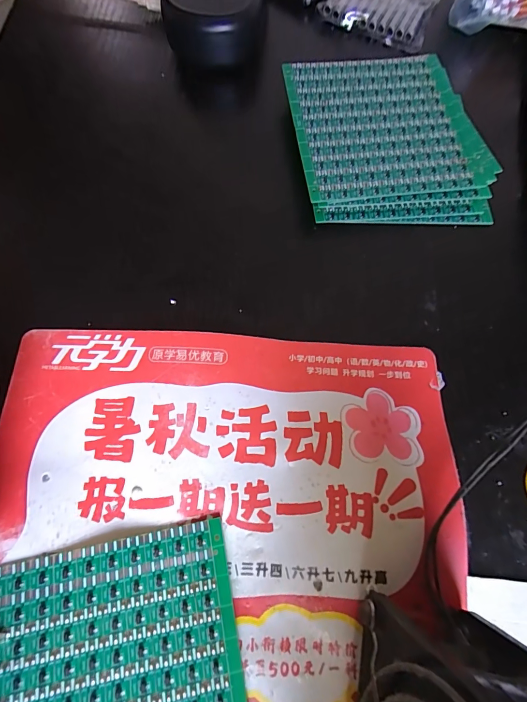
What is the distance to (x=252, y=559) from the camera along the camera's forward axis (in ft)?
0.439

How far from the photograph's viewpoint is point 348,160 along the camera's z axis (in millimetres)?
178

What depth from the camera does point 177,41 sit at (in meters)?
0.203

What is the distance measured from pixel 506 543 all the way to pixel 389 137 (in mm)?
205

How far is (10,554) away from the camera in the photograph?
12.9 cm

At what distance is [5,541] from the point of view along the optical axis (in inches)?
5.12

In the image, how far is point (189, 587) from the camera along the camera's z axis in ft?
0.416

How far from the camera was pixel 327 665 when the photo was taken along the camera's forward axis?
0.124 meters

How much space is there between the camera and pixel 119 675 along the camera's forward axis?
0.118m

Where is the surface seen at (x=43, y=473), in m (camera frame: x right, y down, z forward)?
(-0.092, 0.051, 0.140)

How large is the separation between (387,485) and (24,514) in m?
0.147

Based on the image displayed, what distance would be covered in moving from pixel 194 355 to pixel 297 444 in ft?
0.200

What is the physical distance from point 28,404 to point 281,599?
0.136 m

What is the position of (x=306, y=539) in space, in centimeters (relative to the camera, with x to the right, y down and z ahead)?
(1.7, 7.6, 13.4)

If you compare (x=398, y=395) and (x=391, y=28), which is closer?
(x=398, y=395)

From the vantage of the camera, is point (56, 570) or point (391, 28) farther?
point (391, 28)

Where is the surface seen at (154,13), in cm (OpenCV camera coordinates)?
(-7.0, -21.9, 21.7)

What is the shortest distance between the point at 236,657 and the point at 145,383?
0.109 metres

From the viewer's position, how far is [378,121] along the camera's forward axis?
186mm

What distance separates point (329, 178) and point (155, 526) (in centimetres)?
18.2
